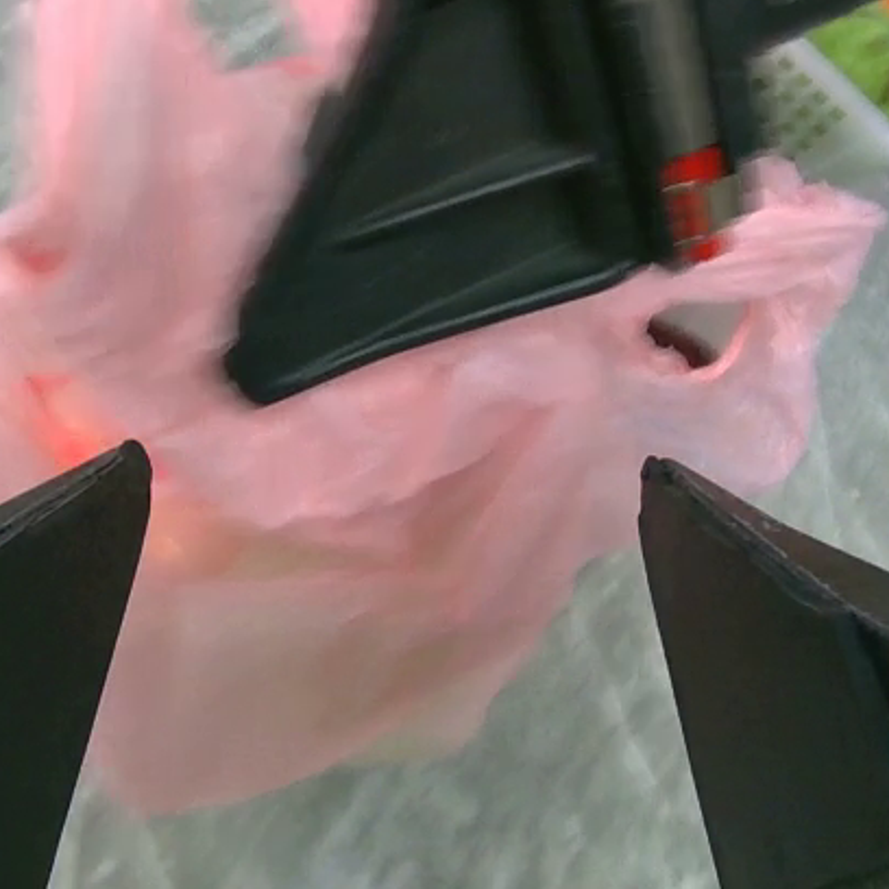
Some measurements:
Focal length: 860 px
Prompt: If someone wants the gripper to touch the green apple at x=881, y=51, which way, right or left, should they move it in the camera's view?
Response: right

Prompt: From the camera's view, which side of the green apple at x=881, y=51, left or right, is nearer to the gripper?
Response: left

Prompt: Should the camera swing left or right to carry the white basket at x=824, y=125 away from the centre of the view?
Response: left

